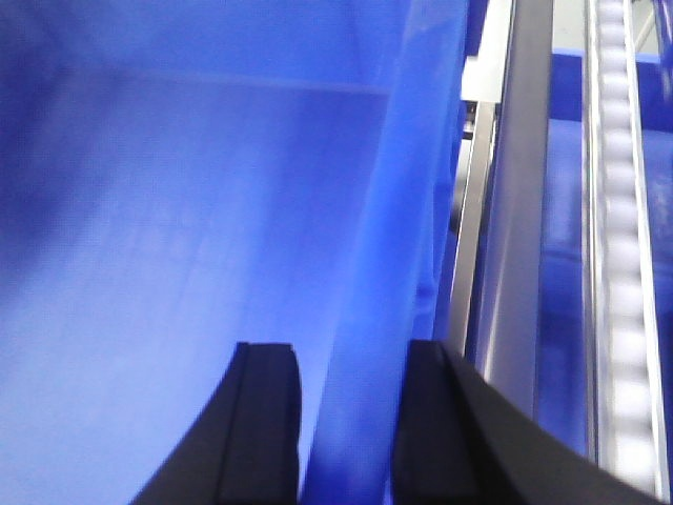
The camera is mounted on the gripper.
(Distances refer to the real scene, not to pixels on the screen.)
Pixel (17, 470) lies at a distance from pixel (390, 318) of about 235mm.
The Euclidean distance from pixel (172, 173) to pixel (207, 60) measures 79mm.
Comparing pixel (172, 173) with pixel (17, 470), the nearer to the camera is pixel (17, 470).
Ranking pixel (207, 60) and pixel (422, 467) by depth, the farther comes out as pixel (207, 60).
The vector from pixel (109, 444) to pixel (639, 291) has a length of 340mm.
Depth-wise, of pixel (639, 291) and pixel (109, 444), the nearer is pixel (109, 444).
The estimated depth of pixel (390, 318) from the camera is 115mm.
